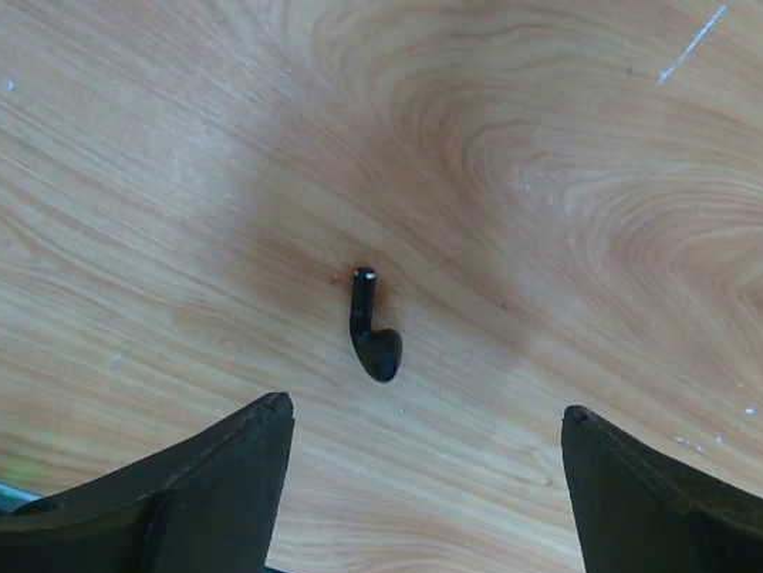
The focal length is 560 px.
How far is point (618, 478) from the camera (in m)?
0.10
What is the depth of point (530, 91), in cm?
14.0
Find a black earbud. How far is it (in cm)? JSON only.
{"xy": [367, 333], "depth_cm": 16.4}
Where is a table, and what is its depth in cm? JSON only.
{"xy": [601, 213], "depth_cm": 15.6}
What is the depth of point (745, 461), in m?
0.21
